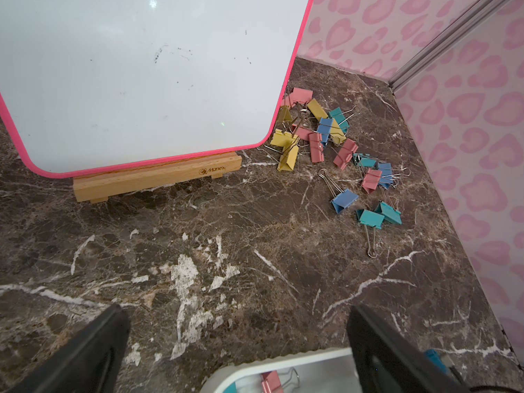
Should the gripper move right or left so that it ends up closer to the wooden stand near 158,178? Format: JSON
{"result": "left"}
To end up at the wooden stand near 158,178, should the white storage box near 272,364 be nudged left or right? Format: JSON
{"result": "left"}
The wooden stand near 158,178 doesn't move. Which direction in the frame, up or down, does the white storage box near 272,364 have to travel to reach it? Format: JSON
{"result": "up"}
